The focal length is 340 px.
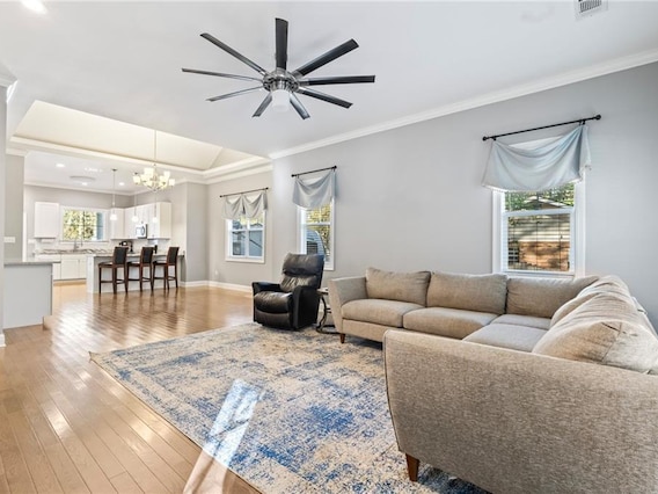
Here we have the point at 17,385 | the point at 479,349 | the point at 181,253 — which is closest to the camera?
the point at 479,349

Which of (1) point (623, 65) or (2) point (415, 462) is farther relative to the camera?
(1) point (623, 65)

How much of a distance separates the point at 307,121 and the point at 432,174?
72.9 inches

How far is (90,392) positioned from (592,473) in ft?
9.69

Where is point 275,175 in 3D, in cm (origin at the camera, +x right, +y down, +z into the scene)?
(-103, -135, 644)

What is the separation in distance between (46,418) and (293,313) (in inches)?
99.6

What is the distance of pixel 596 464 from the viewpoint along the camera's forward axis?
112cm

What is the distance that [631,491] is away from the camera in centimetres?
109

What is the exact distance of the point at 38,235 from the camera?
9.07 metres

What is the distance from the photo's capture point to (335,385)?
2688 millimetres

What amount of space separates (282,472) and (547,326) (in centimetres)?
233

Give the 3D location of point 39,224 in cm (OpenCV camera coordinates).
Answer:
(-798, -62, 906)

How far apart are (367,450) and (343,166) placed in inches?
168

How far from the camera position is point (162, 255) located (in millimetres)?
8433

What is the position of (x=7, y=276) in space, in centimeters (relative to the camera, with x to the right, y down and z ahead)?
(-405, 37, 412)

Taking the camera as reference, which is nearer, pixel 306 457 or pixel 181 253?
pixel 306 457

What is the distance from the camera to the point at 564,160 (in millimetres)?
3471

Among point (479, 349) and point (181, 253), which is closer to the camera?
point (479, 349)

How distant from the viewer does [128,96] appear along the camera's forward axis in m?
3.92

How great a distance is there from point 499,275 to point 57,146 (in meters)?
7.40

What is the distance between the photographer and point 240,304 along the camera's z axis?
6.27 m

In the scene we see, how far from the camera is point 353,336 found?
4107 mm

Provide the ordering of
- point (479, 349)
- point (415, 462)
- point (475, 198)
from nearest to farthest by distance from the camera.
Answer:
1. point (479, 349)
2. point (415, 462)
3. point (475, 198)
